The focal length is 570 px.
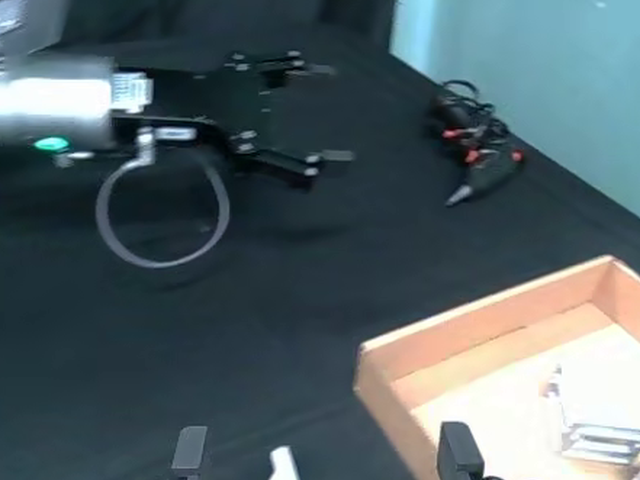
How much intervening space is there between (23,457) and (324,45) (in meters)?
0.617

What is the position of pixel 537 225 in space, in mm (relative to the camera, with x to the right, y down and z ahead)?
(180, -12, 487)

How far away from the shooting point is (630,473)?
31.4cm

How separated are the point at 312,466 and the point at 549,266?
25.3cm

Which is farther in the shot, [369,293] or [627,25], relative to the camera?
[627,25]

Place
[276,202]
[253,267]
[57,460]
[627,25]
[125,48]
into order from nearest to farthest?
[57,460] → [253,267] → [276,202] → [125,48] → [627,25]

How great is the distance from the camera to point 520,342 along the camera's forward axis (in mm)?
379

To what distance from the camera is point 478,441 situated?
318 millimetres

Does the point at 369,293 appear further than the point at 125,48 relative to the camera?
No

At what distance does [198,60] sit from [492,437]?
0.548 m

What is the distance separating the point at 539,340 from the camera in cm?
38.4

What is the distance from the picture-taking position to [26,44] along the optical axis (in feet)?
0.953

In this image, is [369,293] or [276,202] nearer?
[369,293]

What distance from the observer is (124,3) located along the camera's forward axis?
0.770 meters

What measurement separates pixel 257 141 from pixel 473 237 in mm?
210

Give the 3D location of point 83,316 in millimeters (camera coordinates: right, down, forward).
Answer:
(-152, 50, 358)

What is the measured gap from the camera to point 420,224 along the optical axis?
18.59 inches

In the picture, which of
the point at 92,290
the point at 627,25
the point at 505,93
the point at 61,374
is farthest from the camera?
the point at 505,93

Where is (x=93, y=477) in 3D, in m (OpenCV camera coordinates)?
(-0.114, 0.120, 0.279)

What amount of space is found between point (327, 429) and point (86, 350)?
15.2cm

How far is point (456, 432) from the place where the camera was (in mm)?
155

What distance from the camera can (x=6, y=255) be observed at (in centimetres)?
39.1

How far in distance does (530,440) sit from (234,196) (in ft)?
0.928
